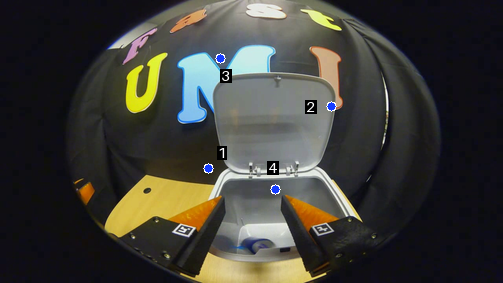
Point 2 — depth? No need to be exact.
about 16 centimeters
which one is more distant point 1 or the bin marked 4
point 1
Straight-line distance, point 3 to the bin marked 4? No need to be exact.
about 48 centimeters
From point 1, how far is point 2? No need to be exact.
about 51 centimeters
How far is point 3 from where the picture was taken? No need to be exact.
about 32 centimeters
